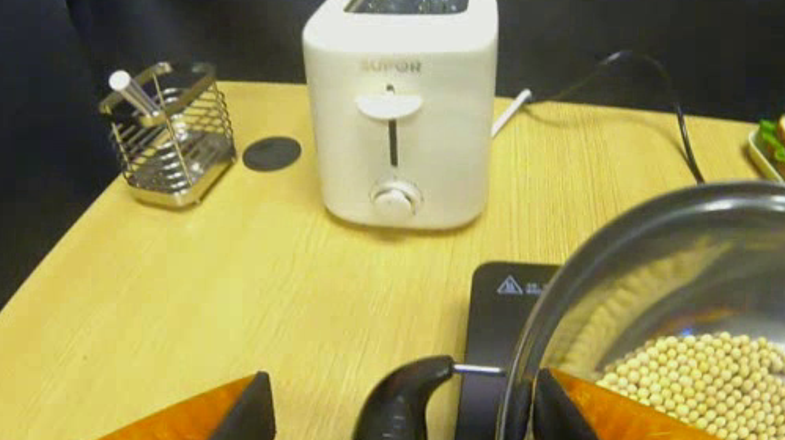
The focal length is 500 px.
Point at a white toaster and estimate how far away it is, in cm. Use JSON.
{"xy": [400, 33], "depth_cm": 26.5}
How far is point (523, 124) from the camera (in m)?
0.48
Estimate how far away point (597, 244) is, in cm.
18.2
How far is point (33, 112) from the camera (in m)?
0.50
